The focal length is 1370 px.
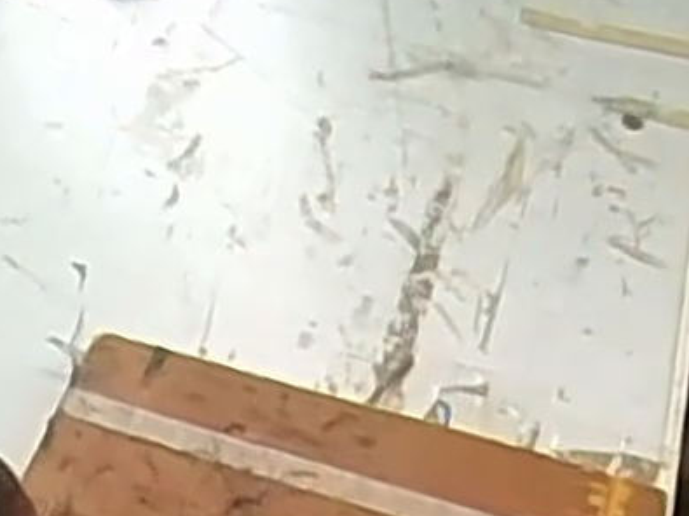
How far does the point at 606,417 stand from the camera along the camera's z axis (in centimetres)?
43.5

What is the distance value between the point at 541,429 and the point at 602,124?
0.444 ft

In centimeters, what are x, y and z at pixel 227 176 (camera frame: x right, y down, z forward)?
(-4.2, -2.9, 49.0)

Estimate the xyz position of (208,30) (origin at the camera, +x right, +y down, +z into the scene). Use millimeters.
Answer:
(-53, -89, 532)

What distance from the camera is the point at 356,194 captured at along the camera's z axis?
48.8 centimetres

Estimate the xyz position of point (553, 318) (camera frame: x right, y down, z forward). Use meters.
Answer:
(0.069, 0.019, 0.458)

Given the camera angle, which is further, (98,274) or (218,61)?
(218,61)

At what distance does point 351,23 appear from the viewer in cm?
53.5

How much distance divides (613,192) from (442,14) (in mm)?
108

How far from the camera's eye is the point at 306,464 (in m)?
0.409

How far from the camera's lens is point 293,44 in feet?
1.733

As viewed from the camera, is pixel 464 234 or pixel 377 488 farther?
pixel 464 234

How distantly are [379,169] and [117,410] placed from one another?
0.446ft

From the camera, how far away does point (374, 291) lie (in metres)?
0.461

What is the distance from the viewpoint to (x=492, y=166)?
0.497m

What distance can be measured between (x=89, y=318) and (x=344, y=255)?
88 millimetres

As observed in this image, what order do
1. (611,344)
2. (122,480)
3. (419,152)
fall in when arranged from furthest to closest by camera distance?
(419,152), (611,344), (122,480)

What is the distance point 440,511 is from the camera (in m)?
0.401

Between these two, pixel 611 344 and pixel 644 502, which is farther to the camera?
pixel 611 344

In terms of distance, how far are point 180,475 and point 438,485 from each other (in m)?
0.075

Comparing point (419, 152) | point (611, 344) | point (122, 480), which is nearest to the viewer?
point (122, 480)

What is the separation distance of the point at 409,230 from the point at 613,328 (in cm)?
7.7

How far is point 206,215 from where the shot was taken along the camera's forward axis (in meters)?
0.478
